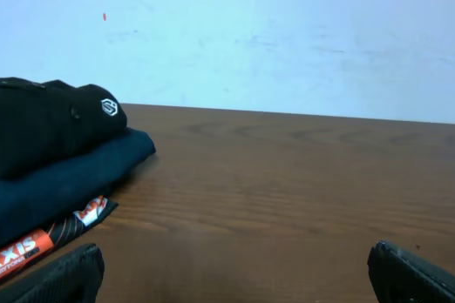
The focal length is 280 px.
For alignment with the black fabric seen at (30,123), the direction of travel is left.
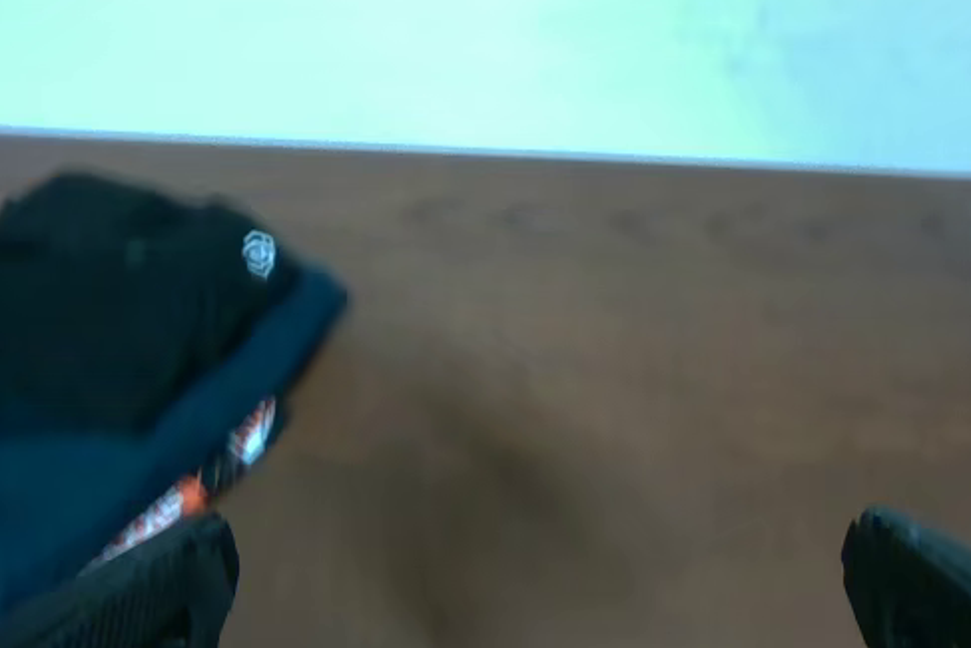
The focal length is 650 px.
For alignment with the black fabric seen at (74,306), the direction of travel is left.
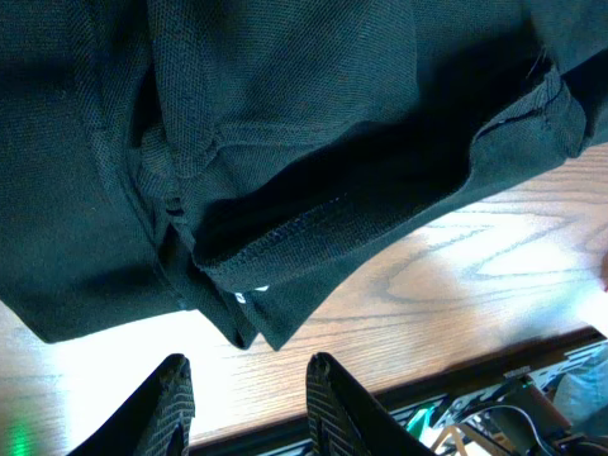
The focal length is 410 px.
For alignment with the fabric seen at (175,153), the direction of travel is left.
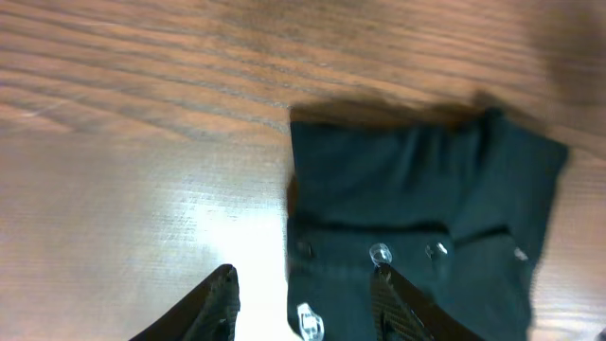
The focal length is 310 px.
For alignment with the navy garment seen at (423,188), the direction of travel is right.
